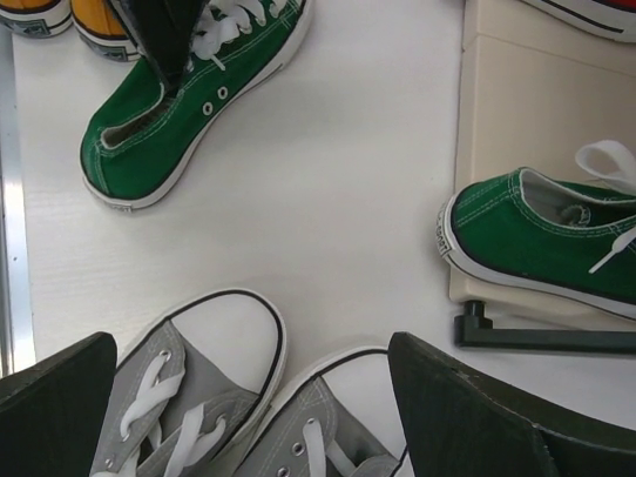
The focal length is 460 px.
### In 3D, how far are the fingertips from the white toe cap @ [232, 329]? No need to be exact. Spell it out.
Thirteen centimetres.

### How far is the grey shoe @ [326, 455] from where the fingertips are? No need to be exact. Spell it out.
Fourteen centimetres.

### Which direction and how far sideways to align the fingertips with the green shoe @ [141, 140]? No need to be exact. Spell it out.
Left seven centimetres.

